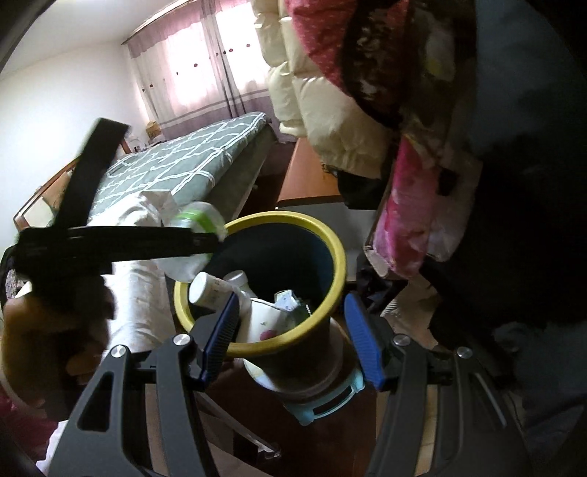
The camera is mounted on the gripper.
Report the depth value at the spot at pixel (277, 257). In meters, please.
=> About 0.392 m
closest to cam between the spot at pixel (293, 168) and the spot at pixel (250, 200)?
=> The spot at pixel (293, 168)
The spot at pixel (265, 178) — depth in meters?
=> About 2.145 m
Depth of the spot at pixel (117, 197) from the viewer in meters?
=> About 1.155 m
